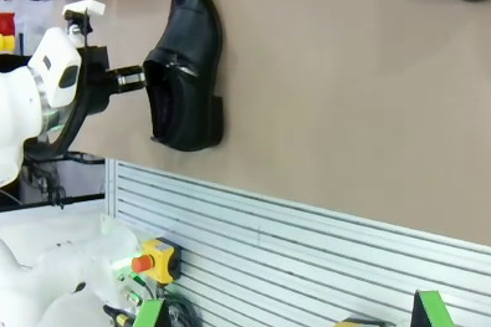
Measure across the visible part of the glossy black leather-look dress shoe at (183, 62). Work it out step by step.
Actual size ~ 10.5 cm
Edges: (144, 64), (218, 62)
Apparent size = sqrt((218 - 144)**2 + (64 - 62)**2) = 74 px
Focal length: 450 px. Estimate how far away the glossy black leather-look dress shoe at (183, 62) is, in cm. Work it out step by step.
Distance = focal length * actual size / apparent size = 450 * 10.5 / 74 = 63.9 cm
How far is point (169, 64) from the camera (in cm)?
59.7
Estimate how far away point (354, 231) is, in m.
0.71
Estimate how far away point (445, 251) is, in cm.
61.9
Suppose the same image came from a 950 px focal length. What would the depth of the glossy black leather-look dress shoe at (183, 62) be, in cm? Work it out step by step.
Distance = focal length * actual size / apparent size = 950 * 10.5 / 74 = 134.8 cm
